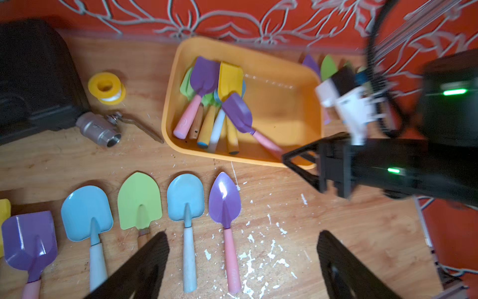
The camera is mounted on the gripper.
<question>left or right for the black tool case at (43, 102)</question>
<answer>left</answer>
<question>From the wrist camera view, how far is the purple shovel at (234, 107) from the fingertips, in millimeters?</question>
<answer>approx. 333 mm</answer>
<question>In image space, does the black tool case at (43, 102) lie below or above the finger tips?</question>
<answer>above</answer>
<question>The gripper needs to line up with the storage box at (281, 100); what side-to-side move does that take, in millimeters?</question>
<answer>right: 112 mm</answer>
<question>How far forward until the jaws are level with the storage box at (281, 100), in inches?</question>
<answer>approx. 16.2 in</answer>
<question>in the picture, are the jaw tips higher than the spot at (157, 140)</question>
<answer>no</answer>
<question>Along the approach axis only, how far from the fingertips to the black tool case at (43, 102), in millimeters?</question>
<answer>approx. 216 mm</answer>
